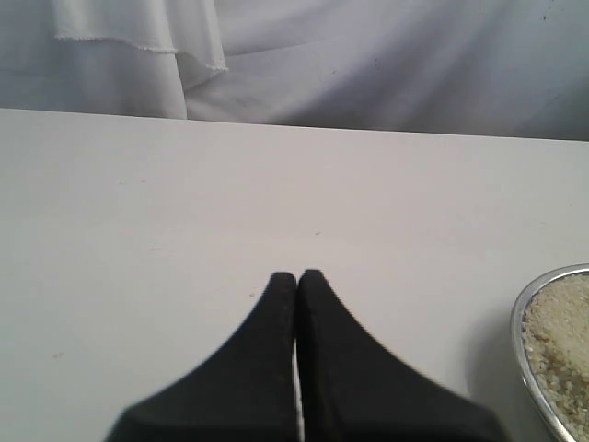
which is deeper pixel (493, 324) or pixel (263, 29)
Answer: Pixel (263, 29).
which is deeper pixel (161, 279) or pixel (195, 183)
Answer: Pixel (195, 183).
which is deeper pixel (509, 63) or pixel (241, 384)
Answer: Pixel (509, 63).
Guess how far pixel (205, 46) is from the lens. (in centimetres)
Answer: 72.3cm.
